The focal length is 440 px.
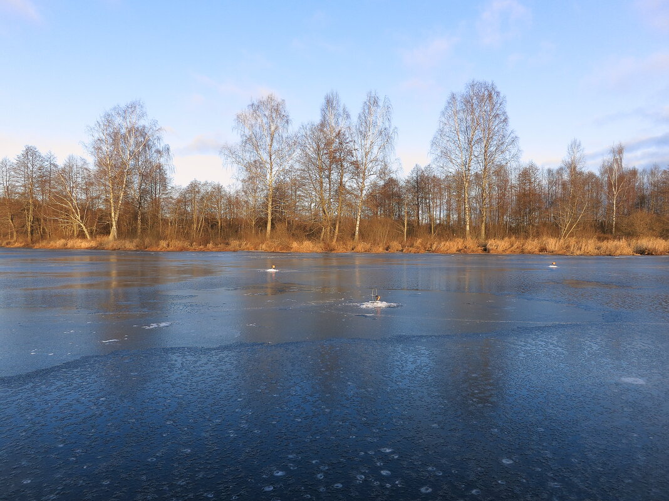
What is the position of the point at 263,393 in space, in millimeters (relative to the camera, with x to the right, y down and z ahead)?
(-536, 1081, 3326)

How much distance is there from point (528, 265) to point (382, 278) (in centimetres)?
834

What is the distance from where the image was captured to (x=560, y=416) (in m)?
2.91

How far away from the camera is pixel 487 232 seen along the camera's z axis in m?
45.9

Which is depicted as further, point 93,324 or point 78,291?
point 78,291

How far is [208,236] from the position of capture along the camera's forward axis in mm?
37656

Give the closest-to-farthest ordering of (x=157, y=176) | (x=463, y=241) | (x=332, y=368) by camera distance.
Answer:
(x=332, y=368)
(x=463, y=241)
(x=157, y=176)

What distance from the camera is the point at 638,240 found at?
91.9ft

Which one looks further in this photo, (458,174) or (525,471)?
(458,174)

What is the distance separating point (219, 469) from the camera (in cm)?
225

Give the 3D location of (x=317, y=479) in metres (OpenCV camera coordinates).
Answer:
(-0.08, 1.13, 2.18)

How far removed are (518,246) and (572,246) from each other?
10.1ft

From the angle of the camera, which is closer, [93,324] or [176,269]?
[93,324]

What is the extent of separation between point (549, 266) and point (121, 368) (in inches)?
665

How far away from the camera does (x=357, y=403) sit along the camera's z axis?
3.13 meters

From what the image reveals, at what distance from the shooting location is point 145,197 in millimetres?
52406

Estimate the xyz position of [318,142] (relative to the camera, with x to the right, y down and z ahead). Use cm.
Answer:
(-121, -823, 3350)

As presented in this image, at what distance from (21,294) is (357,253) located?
68.9 feet

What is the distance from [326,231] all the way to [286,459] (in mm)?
31350

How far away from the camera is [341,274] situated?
1365cm

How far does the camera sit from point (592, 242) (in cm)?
2689

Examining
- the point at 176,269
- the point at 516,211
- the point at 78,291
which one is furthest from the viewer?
the point at 516,211

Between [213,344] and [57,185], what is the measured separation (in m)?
45.9
